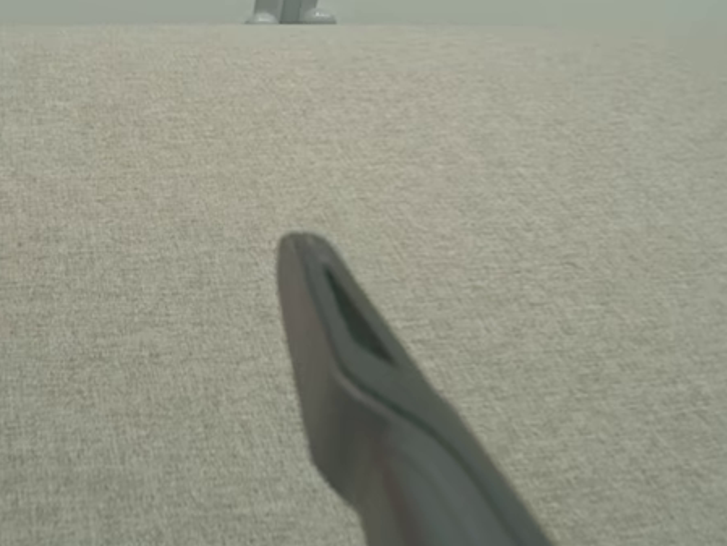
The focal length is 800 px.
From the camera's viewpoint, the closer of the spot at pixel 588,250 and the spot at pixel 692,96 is the spot at pixel 588,250.
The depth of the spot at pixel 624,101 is 41.3 cm.
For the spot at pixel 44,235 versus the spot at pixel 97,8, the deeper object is the spot at pixel 97,8.
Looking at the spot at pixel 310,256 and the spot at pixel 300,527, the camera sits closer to the spot at pixel 310,256.
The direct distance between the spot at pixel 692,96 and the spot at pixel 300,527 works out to 32.7 cm.
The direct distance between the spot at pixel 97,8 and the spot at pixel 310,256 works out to 63.6 cm.
